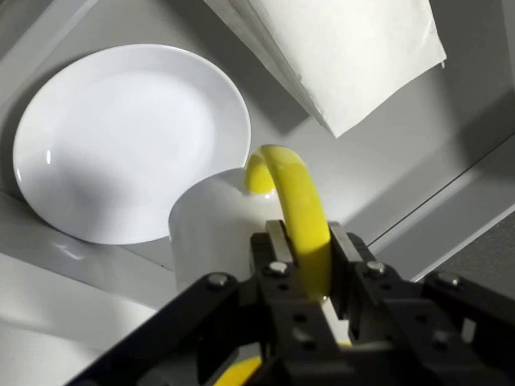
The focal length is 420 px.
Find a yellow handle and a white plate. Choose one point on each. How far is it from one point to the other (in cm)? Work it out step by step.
Yellow handle: pixel (276, 170), depth ≈ 16.5 cm
White plate: pixel (136, 127), depth ≈ 33.4 cm
Difference in the image plane ≈ 10.1 cm
Depth difference = 33.4 − 16.5 = 16.9 cm
Straight-line distance = √(difference in the image plane² + depth difference²) = √(10.1² + 16.9²) = 19.7 cm
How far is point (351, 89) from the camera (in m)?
0.324
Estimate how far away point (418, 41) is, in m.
0.321
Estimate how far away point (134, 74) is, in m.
0.303
